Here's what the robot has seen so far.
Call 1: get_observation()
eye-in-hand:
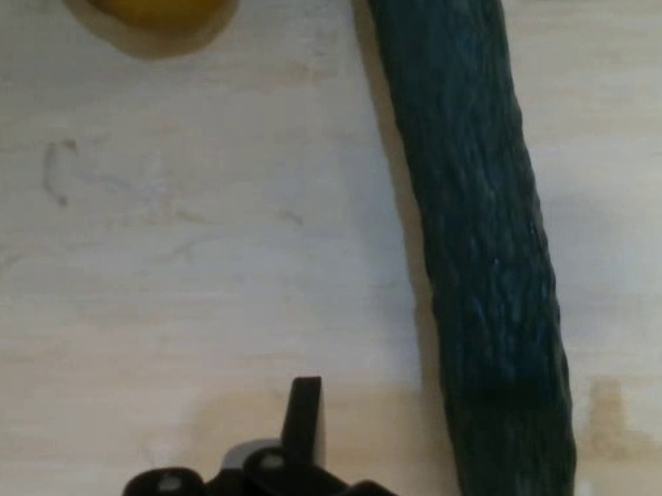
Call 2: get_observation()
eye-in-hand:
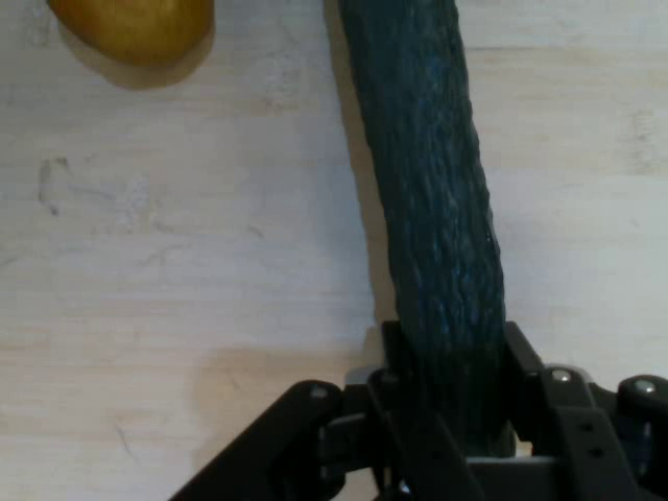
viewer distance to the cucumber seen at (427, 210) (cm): 15.8
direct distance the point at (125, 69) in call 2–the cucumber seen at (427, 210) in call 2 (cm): 13.5
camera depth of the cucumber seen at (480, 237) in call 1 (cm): 20.4
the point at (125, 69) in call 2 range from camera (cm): 23.1
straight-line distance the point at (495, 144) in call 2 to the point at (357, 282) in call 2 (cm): 6.7
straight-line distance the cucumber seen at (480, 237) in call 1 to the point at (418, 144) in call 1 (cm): 3.1
